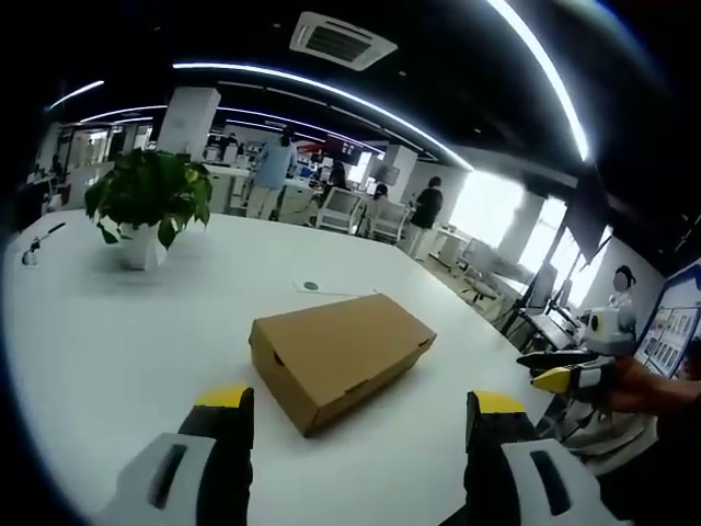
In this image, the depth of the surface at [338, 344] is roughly 12.3in.
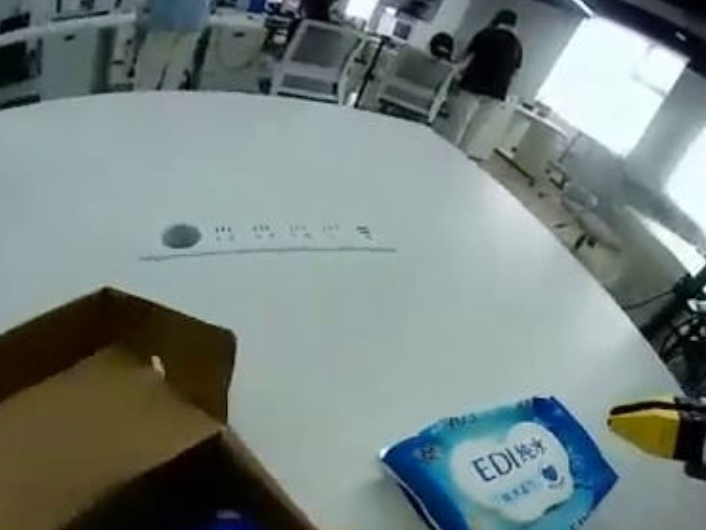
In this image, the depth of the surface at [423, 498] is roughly 8.0in.
